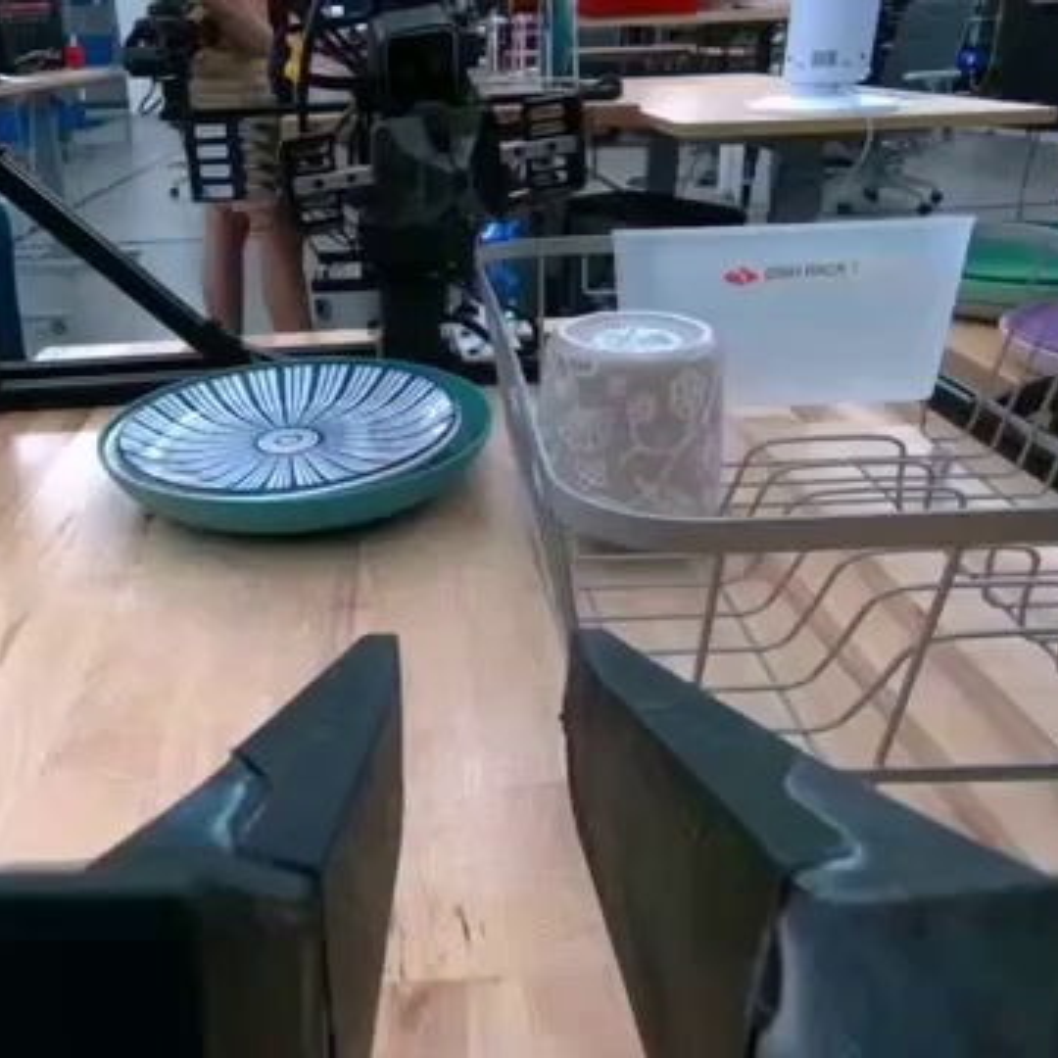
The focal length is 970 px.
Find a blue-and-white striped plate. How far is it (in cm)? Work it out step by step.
Position in the image: (304, 427)
Edges: (104, 443), (458, 416)
Size in pixels = √((458 - 104)² + (443 - 416)²) = 355 px
Physical size ≈ 21.6 cm
Distance from the camera = focal length · physical size / size in pixels = 970 · 21.6 / 355 = 59.0 cm
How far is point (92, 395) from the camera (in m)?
0.791
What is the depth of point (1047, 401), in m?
0.622
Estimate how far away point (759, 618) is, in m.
0.458
